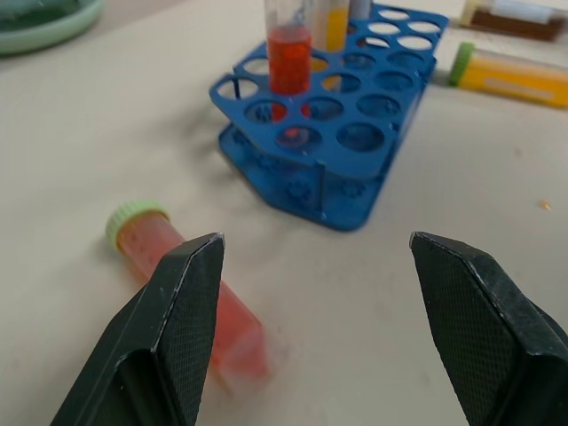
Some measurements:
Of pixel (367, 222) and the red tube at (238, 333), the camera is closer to the red tube at (238, 333).
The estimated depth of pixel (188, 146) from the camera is 26.6 cm.
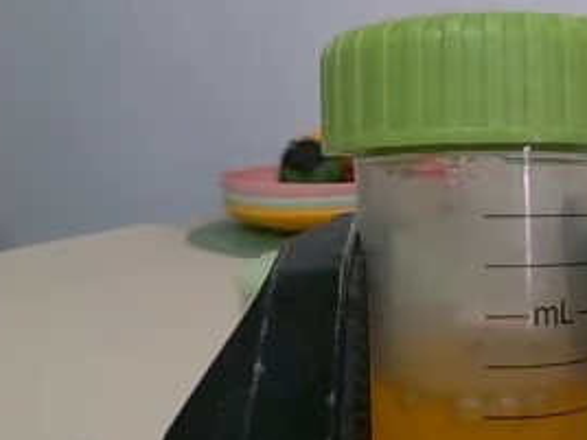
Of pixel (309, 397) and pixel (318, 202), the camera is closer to pixel (309, 397).
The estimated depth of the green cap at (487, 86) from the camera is 7.8 cm.
